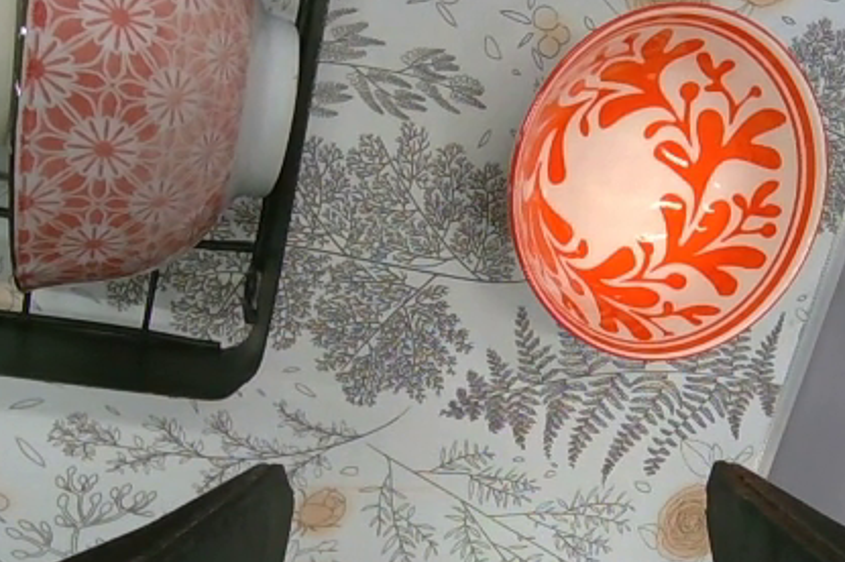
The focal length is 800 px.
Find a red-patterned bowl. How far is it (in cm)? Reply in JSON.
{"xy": [668, 165], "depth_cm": 30.4}
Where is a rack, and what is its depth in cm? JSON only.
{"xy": [25, 343], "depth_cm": 23.5}
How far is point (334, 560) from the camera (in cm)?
33.4
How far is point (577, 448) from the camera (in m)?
0.35
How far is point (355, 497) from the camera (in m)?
0.33
